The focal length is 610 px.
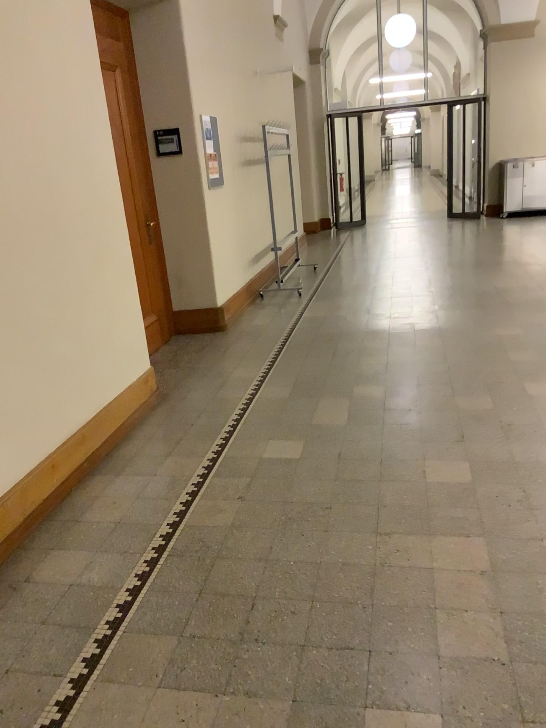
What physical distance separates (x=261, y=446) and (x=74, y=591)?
1.25m

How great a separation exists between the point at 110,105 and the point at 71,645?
9.95 feet

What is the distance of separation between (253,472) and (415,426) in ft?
3.02

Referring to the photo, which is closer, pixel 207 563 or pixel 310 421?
pixel 207 563

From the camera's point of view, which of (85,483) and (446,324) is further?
(446,324)

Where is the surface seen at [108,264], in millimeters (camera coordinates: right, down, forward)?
(-920, -515, 3406)

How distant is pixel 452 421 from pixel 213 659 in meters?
1.90

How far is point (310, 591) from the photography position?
2.08 metres

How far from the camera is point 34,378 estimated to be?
271 cm

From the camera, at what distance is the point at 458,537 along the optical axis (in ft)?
7.46

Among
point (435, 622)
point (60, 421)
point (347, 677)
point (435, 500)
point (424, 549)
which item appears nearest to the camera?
point (347, 677)

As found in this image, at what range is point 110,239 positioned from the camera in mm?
3459

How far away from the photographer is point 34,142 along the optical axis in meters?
2.74

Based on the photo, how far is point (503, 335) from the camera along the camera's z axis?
451 cm

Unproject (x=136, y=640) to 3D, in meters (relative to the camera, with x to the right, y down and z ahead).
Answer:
(-0.43, 0.91, 1.94)

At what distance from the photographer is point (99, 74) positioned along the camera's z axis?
3.37 meters

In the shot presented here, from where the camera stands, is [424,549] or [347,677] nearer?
[347,677]

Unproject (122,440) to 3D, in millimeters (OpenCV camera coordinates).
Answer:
(-836, 474, 3389)

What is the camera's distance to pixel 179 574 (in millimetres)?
2234

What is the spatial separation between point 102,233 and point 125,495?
57.2 inches

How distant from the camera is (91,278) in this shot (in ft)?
10.5

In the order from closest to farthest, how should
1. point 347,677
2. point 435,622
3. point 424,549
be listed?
1. point 347,677
2. point 435,622
3. point 424,549

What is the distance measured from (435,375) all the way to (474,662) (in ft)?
7.64
